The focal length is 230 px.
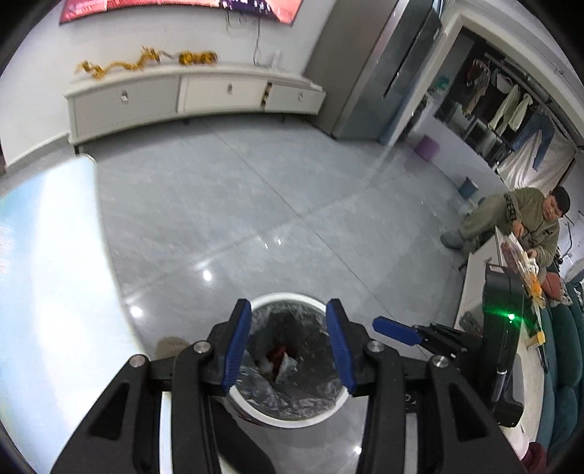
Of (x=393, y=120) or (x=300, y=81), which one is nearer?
(x=300, y=81)

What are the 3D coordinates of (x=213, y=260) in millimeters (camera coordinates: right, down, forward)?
(-245, 47, 696)

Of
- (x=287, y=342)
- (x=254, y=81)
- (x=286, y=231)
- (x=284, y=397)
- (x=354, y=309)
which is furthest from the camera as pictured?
(x=254, y=81)

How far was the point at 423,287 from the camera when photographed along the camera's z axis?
967 mm

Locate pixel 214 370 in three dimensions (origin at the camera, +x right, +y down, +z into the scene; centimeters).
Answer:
(-2.7, 4.5, 6.8)

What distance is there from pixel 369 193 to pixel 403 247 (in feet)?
1.391

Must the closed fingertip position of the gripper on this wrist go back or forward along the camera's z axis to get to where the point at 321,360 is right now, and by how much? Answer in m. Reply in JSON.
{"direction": "forward", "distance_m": 0.280}

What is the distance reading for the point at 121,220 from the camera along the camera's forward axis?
2.135 feet

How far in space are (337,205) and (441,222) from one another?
1.127 metres

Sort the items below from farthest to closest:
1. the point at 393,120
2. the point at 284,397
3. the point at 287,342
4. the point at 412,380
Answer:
1. the point at 393,120
2. the point at 287,342
3. the point at 284,397
4. the point at 412,380

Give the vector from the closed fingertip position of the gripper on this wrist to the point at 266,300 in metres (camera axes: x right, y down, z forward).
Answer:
(-0.039, 0.061, 0.256)

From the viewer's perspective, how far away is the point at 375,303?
2.647 feet

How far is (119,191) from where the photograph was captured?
28.34 inches

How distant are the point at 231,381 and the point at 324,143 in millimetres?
1796

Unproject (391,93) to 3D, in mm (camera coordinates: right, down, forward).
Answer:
(965, -1437, 1595)

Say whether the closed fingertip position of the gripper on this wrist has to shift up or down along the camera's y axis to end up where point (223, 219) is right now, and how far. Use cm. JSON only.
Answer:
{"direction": "up", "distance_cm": 13.3}

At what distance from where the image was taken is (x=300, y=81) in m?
1.339

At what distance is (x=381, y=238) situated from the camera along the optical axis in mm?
1081

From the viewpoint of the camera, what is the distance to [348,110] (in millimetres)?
1510

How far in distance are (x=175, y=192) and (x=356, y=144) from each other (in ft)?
5.616

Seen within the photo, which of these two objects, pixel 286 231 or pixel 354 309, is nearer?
pixel 354 309

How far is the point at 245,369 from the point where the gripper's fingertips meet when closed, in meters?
0.243

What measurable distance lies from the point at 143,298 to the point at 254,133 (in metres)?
1.222

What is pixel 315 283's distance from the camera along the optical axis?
77.4 centimetres

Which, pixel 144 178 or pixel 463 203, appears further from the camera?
pixel 463 203

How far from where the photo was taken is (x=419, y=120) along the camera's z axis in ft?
8.485

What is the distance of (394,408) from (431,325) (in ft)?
0.669
